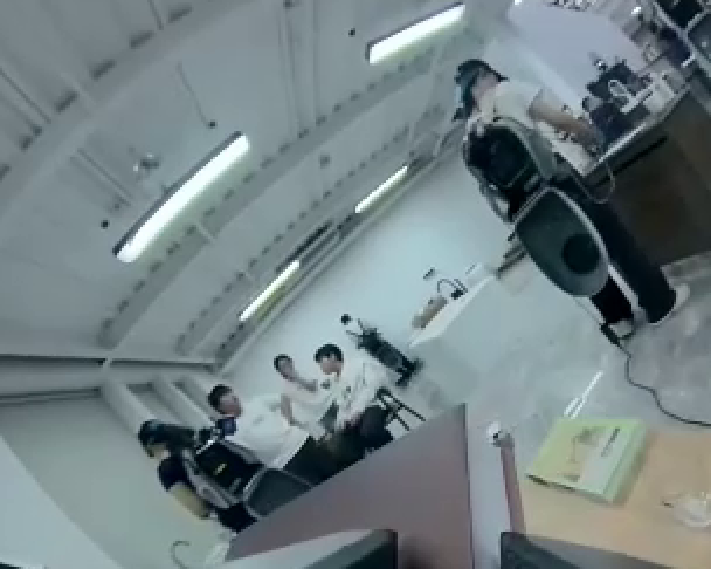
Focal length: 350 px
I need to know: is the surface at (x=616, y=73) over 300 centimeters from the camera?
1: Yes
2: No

1

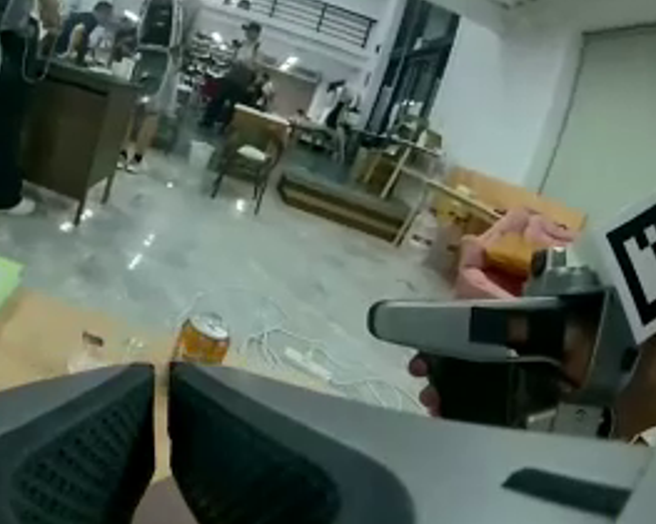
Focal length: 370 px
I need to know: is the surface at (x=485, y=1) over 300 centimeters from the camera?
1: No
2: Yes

2

